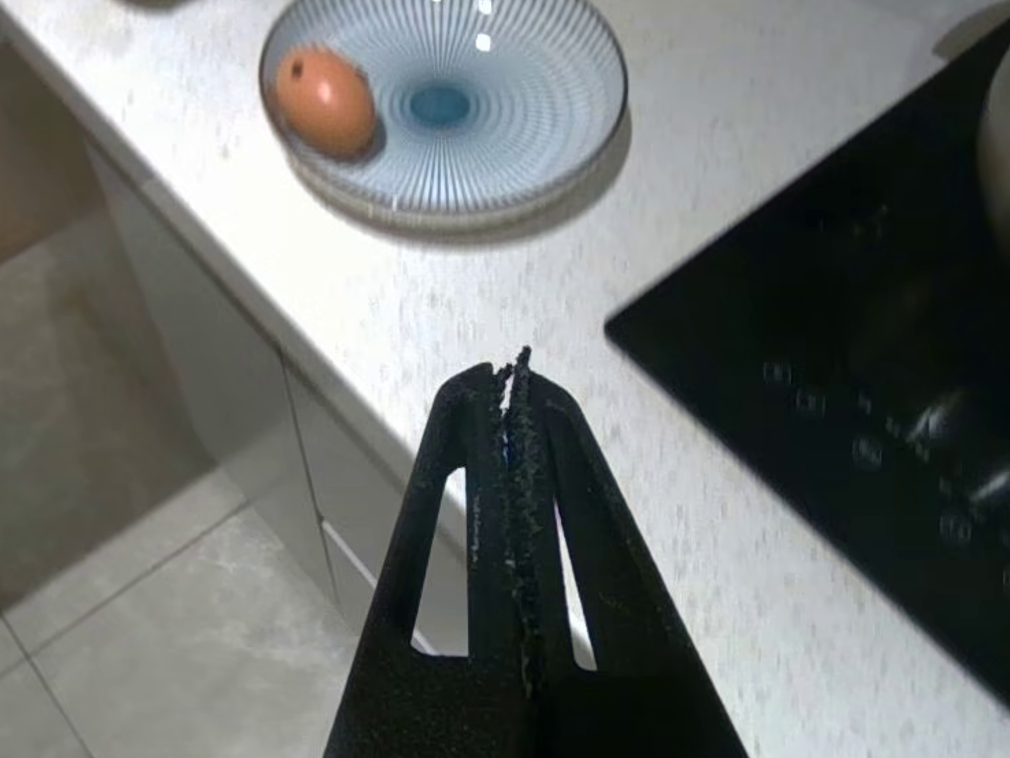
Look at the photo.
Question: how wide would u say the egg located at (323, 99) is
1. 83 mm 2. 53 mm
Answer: 2

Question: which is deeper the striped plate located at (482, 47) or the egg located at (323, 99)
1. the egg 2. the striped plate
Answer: 2

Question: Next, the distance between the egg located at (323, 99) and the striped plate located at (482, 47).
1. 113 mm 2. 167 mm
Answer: 1

